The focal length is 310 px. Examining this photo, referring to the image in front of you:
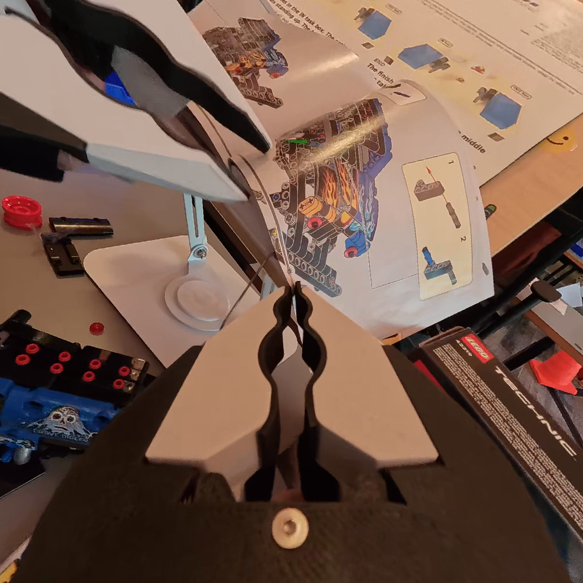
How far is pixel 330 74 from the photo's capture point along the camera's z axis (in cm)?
22.5

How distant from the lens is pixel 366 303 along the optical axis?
17.3 centimetres

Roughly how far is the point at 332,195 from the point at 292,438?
0.793 feet

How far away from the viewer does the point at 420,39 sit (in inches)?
10.38

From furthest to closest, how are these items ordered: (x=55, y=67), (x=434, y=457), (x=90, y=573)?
(x=55, y=67) > (x=434, y=457) > (x=90, y=573)

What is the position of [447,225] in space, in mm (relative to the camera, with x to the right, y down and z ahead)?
(91, -37, 181)

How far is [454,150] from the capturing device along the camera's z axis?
18.4 centimetres

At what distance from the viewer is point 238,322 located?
0.104 m

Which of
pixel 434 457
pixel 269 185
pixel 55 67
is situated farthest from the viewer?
pixel 269 185

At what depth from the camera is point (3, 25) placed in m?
0.105

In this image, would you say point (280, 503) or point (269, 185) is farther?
point (269, 185)

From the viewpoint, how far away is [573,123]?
0.715ft

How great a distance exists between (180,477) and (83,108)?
125 millimetres

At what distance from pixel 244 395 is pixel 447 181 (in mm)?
171

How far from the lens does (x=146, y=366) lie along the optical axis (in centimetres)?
19.3

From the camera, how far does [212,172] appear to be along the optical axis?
0.450 feet

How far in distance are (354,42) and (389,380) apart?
300mm

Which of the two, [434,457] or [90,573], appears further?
[434,457]

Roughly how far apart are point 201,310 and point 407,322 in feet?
0.788

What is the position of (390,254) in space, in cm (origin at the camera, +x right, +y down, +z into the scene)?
(5.6, -1.9, 17.4)

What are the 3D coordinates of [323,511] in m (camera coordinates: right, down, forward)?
(0.005, 0.037, 0.048)

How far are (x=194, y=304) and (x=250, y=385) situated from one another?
28.9 cm
